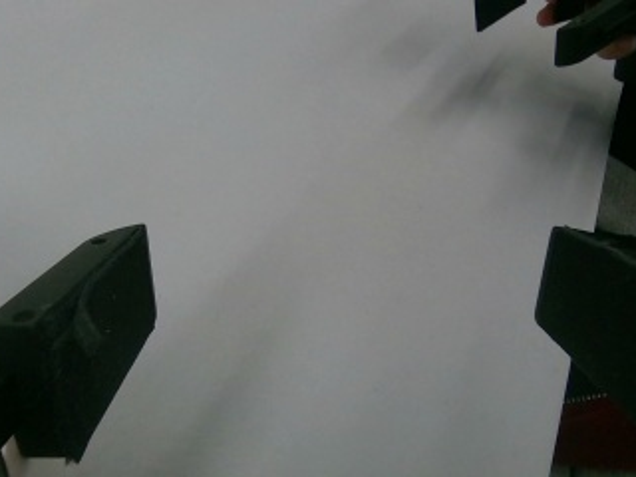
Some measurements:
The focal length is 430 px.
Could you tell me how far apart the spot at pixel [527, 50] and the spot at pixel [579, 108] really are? about 3.0 inches
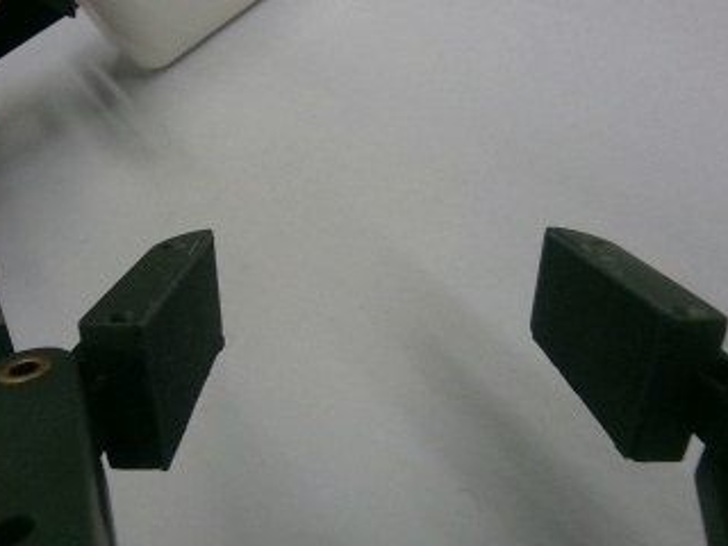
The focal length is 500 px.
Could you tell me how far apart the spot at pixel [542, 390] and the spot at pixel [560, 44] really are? about 6.7 inches
